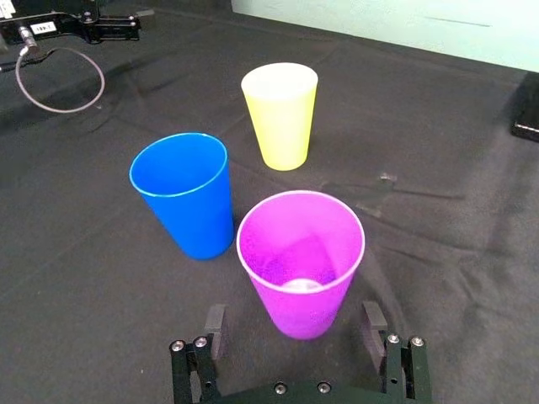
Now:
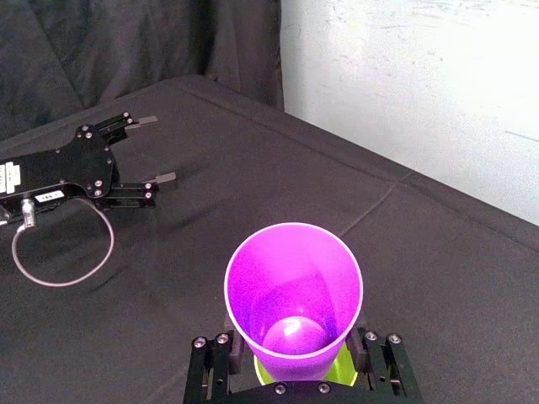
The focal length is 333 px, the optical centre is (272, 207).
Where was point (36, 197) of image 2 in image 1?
[31, 26]
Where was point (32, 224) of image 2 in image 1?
[33, 44]
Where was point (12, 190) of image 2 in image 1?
[9, 16]
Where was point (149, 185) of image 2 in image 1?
[132, 17]
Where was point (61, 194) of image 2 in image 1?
[54, 27]
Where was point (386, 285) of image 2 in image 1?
[336, 96]
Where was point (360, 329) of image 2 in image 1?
on the gripper
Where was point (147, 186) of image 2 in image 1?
[131, 18]
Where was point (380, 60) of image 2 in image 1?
out of view
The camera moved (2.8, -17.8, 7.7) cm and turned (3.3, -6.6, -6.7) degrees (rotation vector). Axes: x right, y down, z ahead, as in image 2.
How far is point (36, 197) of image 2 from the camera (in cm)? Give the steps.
Same point in image 1: (31, 26)
Lens distortion: small
Without the rotation = (31, 26) rotated by (-3.3, 6.6, 6.7) degrees = (110, 39)
Parallax in y = 39 - 197 = -158 px
Pixels from centre = 39 - 207 = -168 px
Depth = (focal length * move down - pixels from centre * move ahead) / parallax = (333 * (-17.8) - (-168) * 7.7) / (-158) = (-5927.4 - (-1293.6)) / (-158) = -4633.8 / (-158) = 29.3 cm
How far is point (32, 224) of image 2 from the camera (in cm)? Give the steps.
Same point in image 1: (33, 44)
Lens distortion: small
Without the rotation = (33, 44) rotated by (-3.3, 6.6, 6.7) degrees = (109, 55)
Parallax in y = 55 - 224 = -169 px
Pixels from centre = 55 - 207 = -152 px
Depth = (focal length * move down - pixels from centre * move ahead) / parallax = (333 * (-17.8) - (-152) * 7.7) / (-169) = (-5927.4 - (-1170.4)) / (-169) = -4757 / (-169) = 28.1 cm
